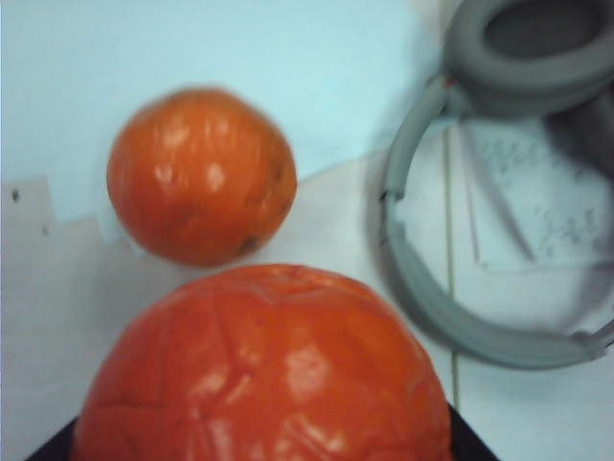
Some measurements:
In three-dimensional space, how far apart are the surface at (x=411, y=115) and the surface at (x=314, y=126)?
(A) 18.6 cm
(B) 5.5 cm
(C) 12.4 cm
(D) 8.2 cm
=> B
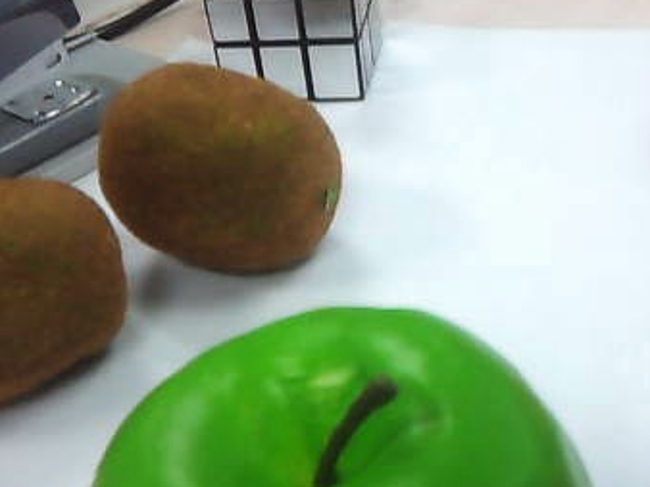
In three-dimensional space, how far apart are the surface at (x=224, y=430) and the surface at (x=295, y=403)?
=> 1.1 cm
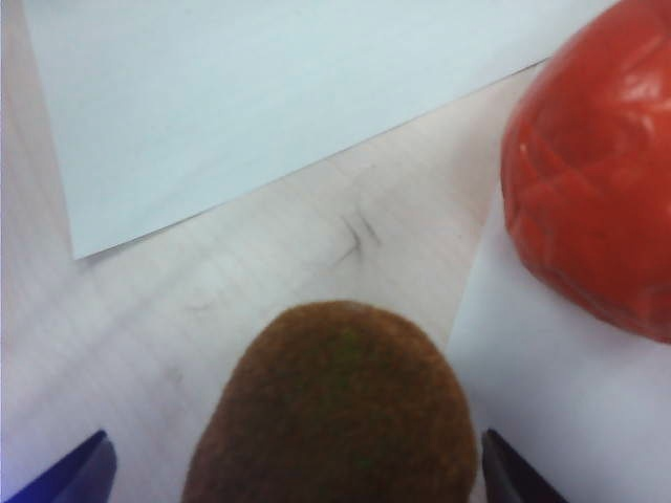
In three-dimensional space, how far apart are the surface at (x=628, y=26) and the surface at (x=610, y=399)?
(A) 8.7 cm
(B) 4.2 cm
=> A
